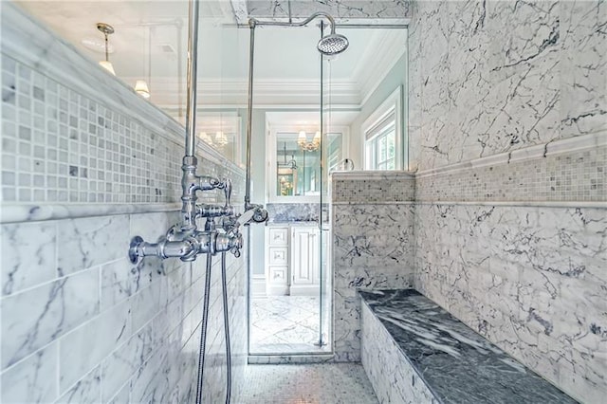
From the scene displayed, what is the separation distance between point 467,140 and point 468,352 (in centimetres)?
90

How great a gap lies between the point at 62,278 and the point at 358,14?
2.13 metres

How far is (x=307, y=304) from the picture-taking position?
116 inches

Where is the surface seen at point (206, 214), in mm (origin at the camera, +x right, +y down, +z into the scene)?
(-319, 42, 926)

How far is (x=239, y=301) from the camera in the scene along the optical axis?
1.68 m

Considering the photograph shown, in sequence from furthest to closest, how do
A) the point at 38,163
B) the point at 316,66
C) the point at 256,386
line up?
the point at 316,66
the point at 256,386
the point at 38,163

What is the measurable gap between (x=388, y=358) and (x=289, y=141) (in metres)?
2.79

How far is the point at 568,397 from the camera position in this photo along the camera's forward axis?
809mm

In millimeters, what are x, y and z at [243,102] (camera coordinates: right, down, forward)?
(-442, -727, 2072)

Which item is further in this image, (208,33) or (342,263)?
(342,263)

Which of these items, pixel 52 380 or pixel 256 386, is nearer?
pixel 52 380

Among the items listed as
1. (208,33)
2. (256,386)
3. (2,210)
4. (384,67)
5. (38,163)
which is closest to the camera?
(2,210)

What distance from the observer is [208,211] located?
937mm

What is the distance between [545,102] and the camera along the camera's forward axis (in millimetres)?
911

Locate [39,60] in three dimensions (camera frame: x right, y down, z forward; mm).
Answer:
(-358, -192, 383)

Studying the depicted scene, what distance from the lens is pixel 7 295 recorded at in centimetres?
34

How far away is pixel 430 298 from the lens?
1668 mm

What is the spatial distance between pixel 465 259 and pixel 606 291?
604 mm

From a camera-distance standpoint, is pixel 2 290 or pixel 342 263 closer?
pixel 2 290

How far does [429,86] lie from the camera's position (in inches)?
66.4

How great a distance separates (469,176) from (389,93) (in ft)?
4.38

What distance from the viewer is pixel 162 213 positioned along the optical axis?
0.75 metres

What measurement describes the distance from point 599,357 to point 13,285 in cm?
123
